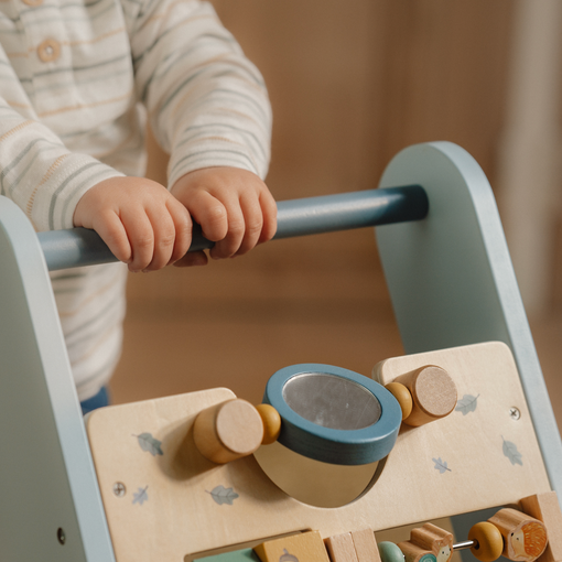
Teleop here, how wide is the wooden bead at (228,431) so I can set the jaws?
~4.3 cm
Any idea how wide the metal rod at (289,224) is?
~2.5 cm
Need the round mirror at (334,413)'s length.
~8.9 cm
What is the true 3D distance from the metal rod at (289,224) to the wooden bead at (228,431)?
~21.0 cm
